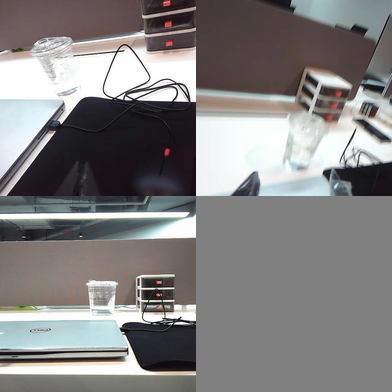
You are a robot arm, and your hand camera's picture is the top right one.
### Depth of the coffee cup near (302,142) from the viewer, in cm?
46.8

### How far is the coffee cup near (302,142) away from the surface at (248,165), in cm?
13.1

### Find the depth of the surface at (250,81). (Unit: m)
0.788

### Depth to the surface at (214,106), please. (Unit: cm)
68.5

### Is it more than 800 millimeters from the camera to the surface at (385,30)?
yes

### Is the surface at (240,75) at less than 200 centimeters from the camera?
yes

